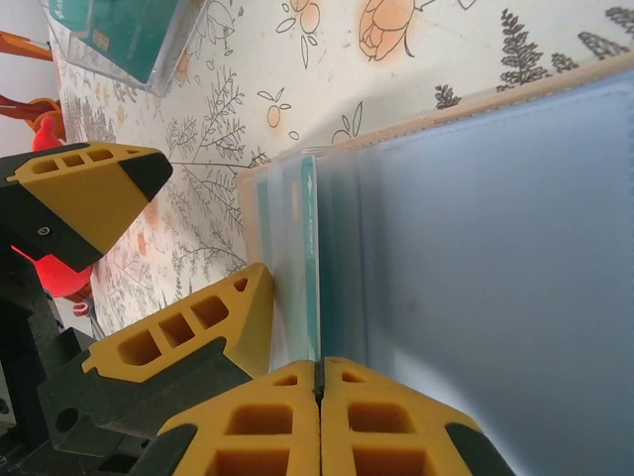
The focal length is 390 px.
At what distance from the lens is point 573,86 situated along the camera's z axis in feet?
0.235

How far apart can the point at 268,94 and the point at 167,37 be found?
85 millimetres

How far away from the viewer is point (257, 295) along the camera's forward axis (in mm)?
135

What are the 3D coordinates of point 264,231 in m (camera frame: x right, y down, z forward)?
(-0.022, -0.002, 0.161)

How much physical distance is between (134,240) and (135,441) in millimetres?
260

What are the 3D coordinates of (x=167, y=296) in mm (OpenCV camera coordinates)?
(-114, 45, 295)

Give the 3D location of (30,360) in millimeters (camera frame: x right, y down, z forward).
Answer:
(-102, 43, 136)

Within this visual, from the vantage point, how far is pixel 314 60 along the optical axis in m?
0.125

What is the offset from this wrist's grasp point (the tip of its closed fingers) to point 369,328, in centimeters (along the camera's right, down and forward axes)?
(1.5, -0.6, 2.8)

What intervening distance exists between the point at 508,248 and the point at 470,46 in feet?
0.148

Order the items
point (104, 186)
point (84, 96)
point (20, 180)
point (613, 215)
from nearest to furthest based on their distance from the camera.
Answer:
point (613, 215), point (20, 180), point (104, 186), point (84, 96)

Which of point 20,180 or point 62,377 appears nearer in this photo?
point 62,377

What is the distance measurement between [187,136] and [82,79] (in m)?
0.278

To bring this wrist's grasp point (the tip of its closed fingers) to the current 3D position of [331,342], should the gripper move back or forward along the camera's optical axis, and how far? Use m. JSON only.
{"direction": "forward", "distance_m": 0.033}

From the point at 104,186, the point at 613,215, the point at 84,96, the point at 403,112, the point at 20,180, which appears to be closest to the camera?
the point at 613,215

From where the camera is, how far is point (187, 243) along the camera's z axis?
242mm

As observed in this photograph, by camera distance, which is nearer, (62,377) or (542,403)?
(542,403)

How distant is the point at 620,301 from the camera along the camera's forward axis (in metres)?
0.067

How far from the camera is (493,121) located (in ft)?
0.269

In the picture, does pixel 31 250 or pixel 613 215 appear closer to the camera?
pixel 613 215

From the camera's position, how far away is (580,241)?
71mm

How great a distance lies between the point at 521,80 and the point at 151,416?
12.3 cm

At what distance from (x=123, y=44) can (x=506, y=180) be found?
0.675 feet

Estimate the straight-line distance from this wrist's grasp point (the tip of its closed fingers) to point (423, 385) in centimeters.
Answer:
3.2

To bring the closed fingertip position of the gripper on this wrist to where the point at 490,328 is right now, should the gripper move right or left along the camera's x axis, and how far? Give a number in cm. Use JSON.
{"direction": "right", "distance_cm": 3.9}

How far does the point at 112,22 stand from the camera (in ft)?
0.625

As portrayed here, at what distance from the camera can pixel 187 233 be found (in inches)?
9.40
